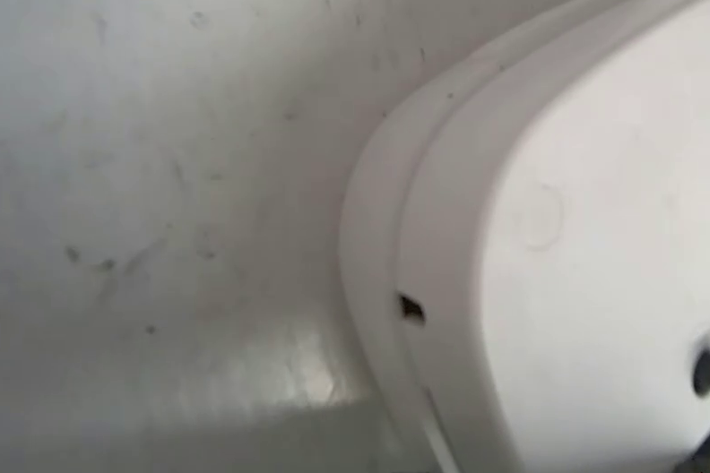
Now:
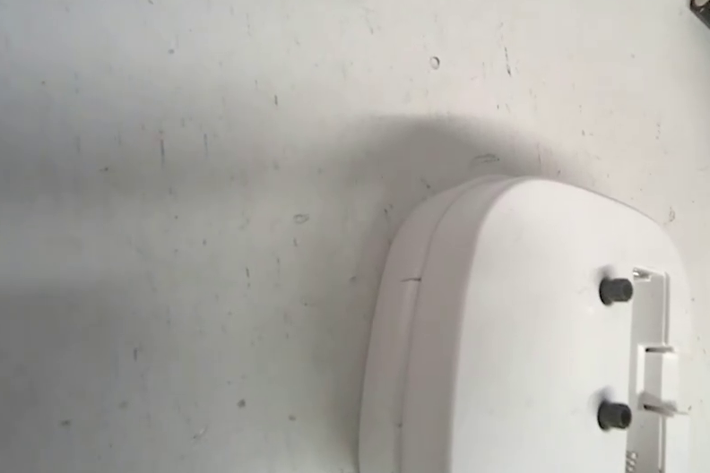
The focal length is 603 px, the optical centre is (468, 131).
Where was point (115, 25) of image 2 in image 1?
out of view
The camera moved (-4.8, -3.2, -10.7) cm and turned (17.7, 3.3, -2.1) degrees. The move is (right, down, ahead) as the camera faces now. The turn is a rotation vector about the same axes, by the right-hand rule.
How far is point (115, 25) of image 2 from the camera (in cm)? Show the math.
Match in image 1: out of view, so can't triangulate
Depth ≈ 13.2 cm
